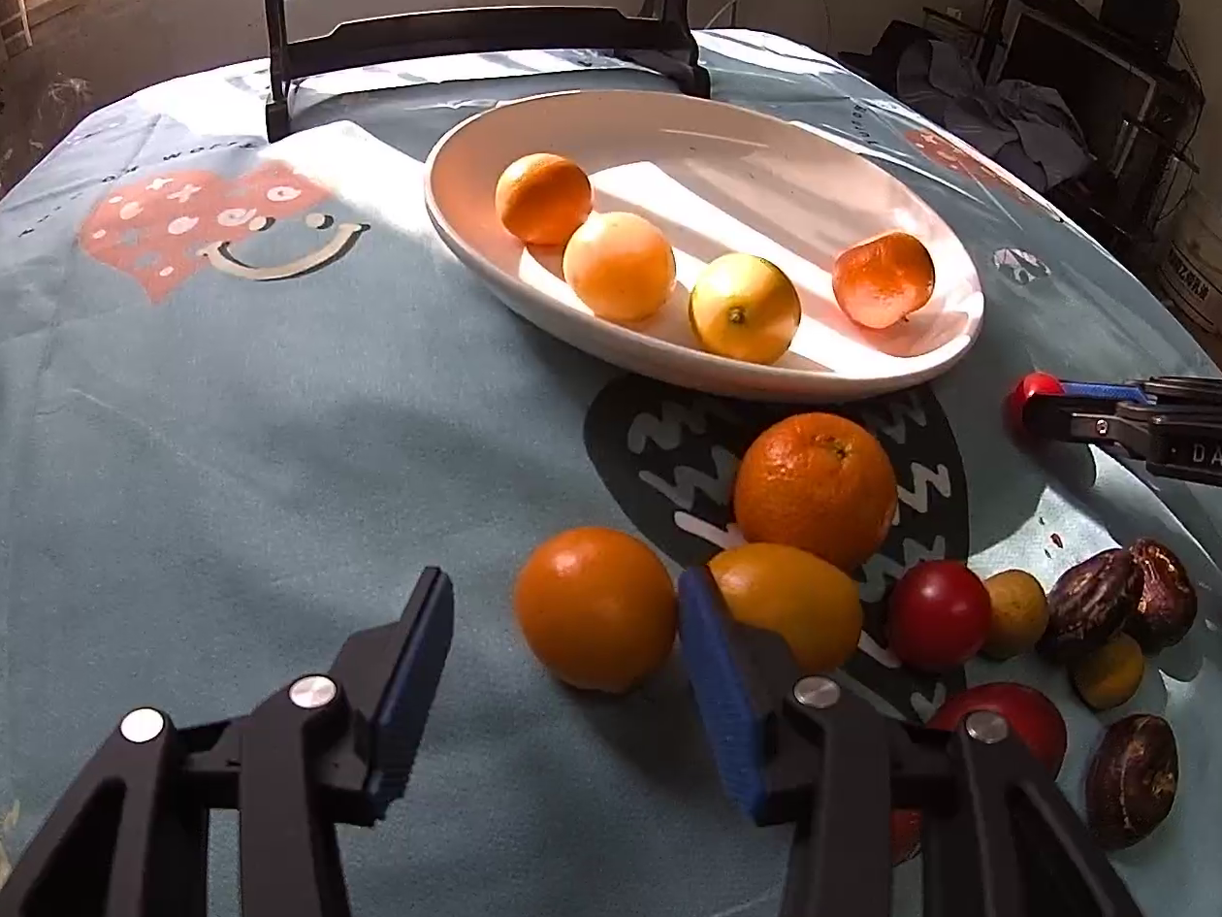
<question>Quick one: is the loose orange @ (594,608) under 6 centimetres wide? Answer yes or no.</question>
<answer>Yes.</answer>
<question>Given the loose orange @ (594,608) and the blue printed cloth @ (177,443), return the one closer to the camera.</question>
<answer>The loose orange.</answer>
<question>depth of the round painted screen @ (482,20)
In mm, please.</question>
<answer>409 millimetres.</answer>
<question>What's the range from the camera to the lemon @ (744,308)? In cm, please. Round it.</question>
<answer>18 centimetres.</answer>
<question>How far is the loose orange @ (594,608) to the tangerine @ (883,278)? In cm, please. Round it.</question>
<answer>17 centimetres.</answer>
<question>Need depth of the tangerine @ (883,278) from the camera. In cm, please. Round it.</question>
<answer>20 centimetres.</answer>
